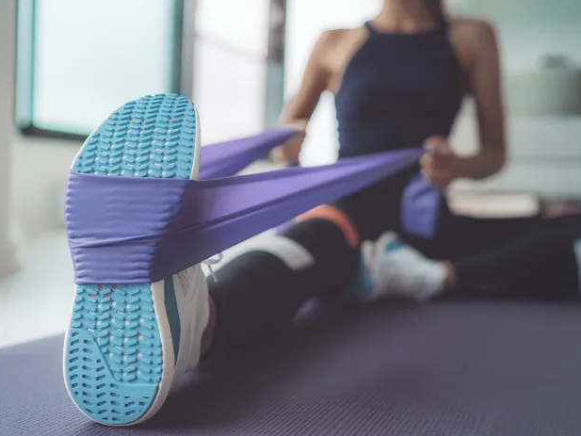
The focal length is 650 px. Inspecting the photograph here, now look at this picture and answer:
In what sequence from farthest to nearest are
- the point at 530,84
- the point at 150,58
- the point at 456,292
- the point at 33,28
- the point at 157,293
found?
1. the point at 530,84
2. the point at 150,58
3. the point at 33,28
4. the point at 456,292
5. the point at 157,293

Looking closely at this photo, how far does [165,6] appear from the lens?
2.66m

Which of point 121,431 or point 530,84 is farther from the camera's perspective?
point 530,84

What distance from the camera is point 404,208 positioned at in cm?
136

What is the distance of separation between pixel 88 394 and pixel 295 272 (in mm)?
425

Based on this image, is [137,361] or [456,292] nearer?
[137,361]

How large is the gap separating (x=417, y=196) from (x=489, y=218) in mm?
229

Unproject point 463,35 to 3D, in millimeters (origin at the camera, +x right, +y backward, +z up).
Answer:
(384, -1448, 405)

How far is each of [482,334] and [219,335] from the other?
48 centimetres

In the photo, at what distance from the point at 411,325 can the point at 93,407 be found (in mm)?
643

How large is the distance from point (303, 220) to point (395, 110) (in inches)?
15.6

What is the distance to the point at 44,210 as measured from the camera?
2.07 m

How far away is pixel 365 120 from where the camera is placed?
143 cm

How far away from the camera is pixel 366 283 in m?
1.28

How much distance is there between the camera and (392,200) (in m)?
1.39

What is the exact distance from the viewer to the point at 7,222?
150 centimetres

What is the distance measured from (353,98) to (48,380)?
3.04 feet

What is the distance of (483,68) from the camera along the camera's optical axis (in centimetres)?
144

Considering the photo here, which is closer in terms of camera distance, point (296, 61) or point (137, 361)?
point (137, 361)

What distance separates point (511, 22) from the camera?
333cm

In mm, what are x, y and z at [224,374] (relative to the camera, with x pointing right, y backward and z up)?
(-76, -756, -181)

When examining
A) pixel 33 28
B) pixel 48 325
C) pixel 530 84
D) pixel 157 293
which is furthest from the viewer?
pixel 530 84

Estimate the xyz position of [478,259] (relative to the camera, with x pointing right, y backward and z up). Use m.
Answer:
(0.39, -1.37, -0.09)
